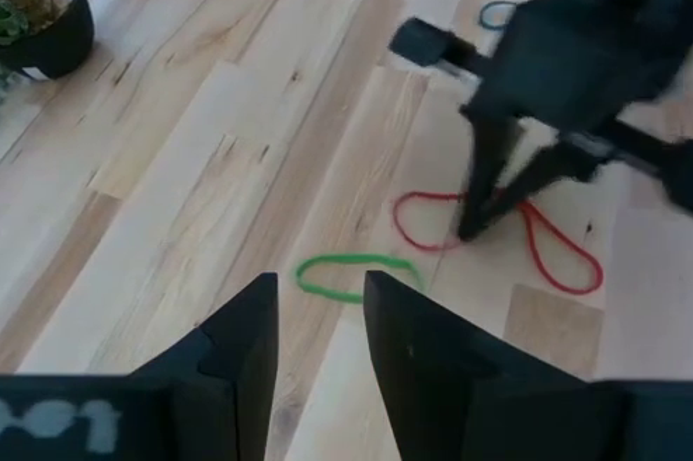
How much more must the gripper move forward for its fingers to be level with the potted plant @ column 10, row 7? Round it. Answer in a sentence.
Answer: The forward distance from the fingertips along the gripper's axis to the potted plant @ column 10, row 7 is 27 cm.
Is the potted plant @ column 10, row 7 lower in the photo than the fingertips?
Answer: No.
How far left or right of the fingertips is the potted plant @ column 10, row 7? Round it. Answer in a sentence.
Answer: The left/right displacement of the potted plant @ column 10, row 7 relative to the tool tip is 22 cm to the left.
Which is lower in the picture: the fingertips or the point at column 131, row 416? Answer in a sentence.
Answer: The point at column 131, row 416 is lower in the picture.
